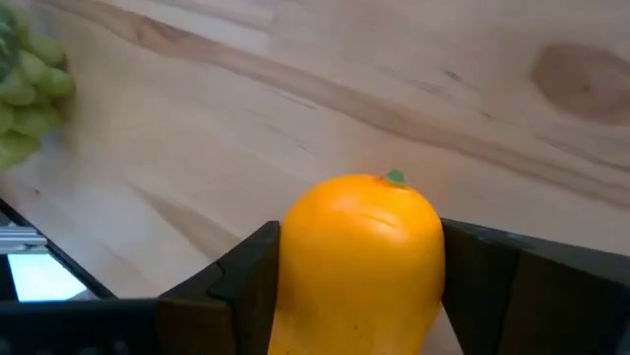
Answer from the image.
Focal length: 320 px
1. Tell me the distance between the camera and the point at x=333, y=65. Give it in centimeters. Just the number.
12.0
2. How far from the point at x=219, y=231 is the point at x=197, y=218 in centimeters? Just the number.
1.7
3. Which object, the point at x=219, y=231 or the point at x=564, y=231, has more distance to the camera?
point at x=219, y=231
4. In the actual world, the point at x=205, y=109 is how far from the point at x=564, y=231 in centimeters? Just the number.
15.5
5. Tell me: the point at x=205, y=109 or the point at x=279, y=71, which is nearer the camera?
point at x=279, y=71
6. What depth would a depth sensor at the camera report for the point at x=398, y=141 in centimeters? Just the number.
11.7
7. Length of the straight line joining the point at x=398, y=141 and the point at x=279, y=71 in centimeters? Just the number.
5.7
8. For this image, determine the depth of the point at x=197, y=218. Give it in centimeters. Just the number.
18.6
